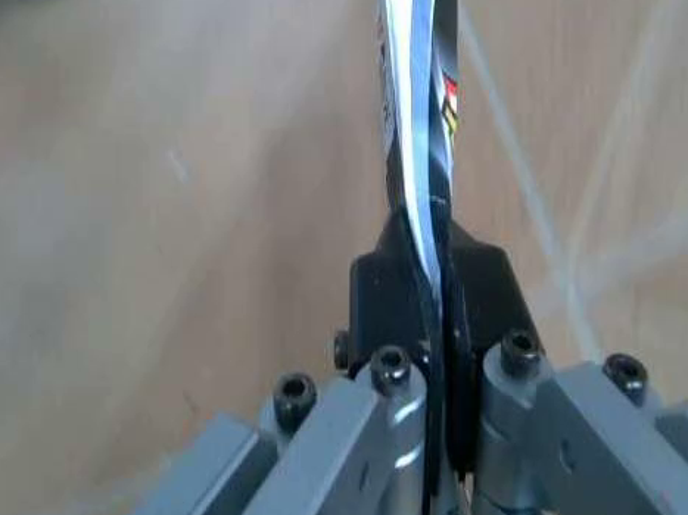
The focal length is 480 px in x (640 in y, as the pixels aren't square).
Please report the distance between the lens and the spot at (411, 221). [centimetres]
11.4
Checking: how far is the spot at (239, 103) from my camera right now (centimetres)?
27.9
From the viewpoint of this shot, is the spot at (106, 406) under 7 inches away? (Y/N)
N
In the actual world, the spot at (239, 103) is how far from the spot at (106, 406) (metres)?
0.139
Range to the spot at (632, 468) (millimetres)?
63
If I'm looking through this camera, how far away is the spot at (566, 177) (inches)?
7.3
